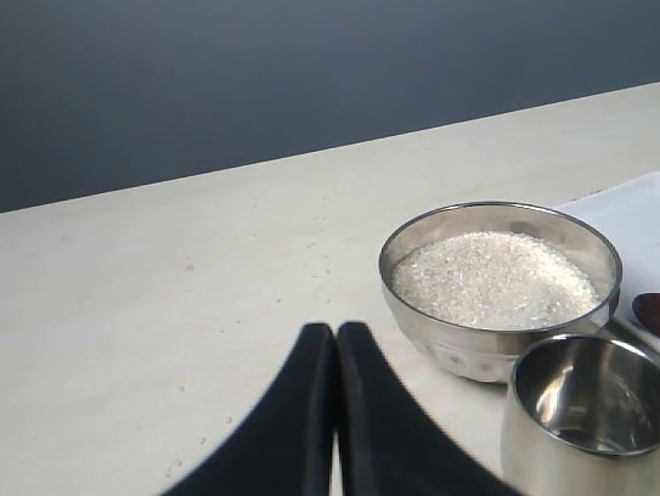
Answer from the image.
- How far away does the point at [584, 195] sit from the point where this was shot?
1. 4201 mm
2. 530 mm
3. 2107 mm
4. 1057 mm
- 2
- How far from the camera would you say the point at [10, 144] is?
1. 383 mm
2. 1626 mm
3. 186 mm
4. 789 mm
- 4
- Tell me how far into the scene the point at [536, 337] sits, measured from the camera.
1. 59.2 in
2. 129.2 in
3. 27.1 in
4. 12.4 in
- 4
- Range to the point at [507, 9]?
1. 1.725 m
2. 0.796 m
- 2
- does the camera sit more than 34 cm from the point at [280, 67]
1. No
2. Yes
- 2
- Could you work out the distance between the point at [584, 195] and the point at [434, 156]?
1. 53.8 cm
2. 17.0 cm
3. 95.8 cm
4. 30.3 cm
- 2
